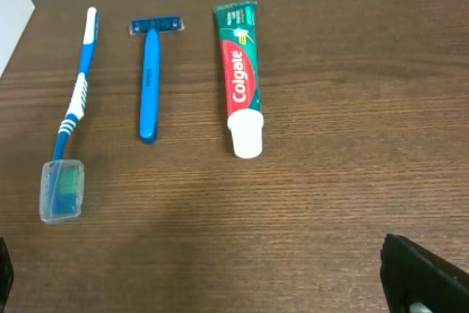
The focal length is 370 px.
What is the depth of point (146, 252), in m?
0.20
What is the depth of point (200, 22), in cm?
30.2
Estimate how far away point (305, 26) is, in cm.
28.4
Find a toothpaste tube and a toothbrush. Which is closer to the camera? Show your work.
Toothpaste tube: pixel (233, 16), depth ≈ 28.2 cm
Toothbrush: pixel (75, 110), depth ≈ 24.9 cm
Depths: 24.9 < 28.2
Closer: toothbrush
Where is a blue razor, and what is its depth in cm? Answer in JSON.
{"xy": [163, 24], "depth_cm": 29.7}
